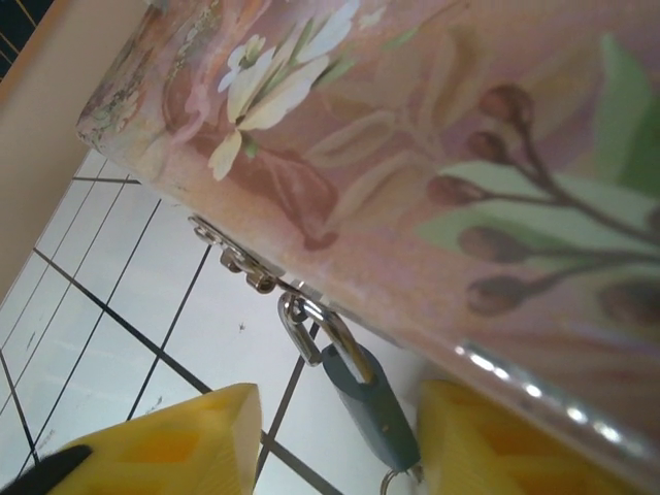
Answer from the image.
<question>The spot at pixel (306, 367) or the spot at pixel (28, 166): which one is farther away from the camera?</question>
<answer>spot at pixel (28, 166)</answer>
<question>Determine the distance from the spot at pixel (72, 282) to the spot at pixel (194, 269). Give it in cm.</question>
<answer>19.7</answer>
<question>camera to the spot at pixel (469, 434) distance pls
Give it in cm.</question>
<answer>6.6</answer>
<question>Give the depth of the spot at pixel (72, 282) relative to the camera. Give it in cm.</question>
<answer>35.5</answer>
